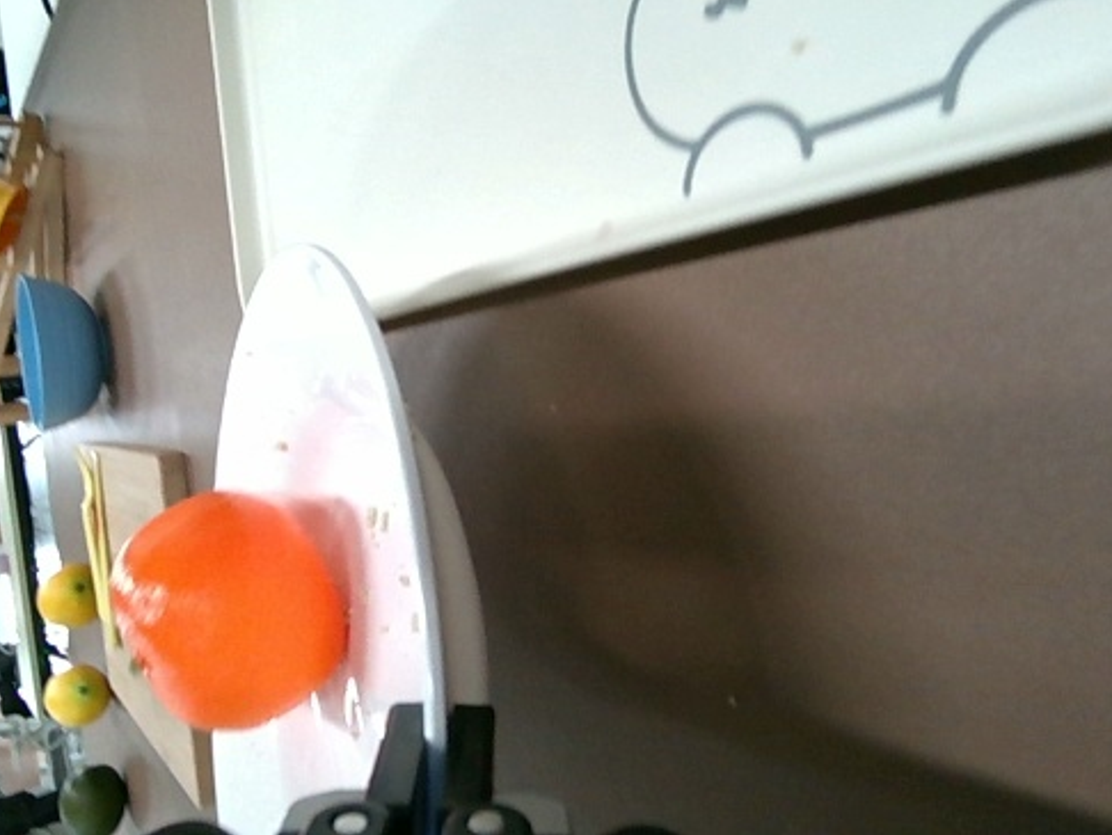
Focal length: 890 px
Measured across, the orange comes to 2.2 inches.
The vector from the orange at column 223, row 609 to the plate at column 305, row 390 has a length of 2.5 inches.
